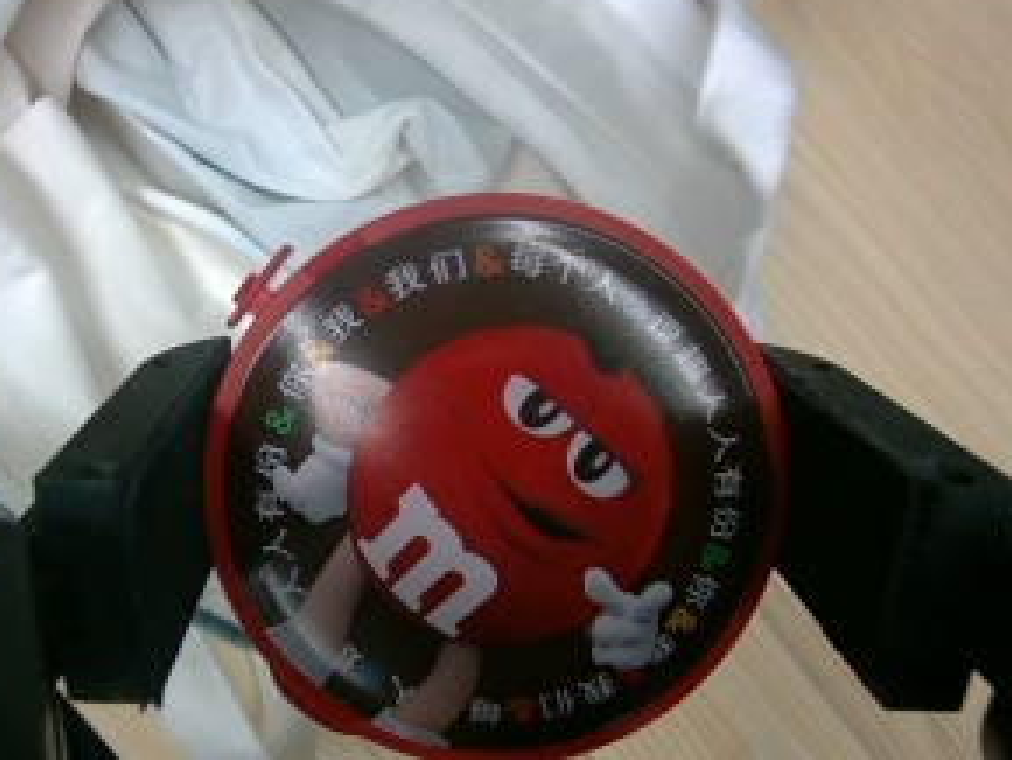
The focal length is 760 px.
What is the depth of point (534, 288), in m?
0.068
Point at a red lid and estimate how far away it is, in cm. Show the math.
Pixel: (498, 436)
Edge pixels: (208, 476), (782, 476)
Size in the image = 782 - 208 = 574 px
Physical size ~ 5.4 cm
Depth = focal length * physical size / size in the image = 760 * 5.4 / 574 = 7.1 cm
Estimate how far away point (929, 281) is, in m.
0.318
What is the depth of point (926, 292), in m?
0.318
